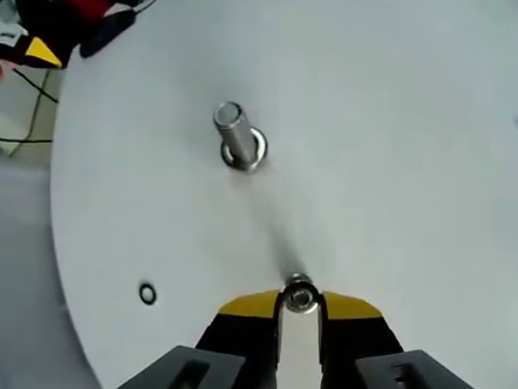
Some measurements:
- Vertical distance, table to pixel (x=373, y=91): 0.0 centimetres
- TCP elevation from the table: 4.8 centimetres
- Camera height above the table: 18.6 centimetres
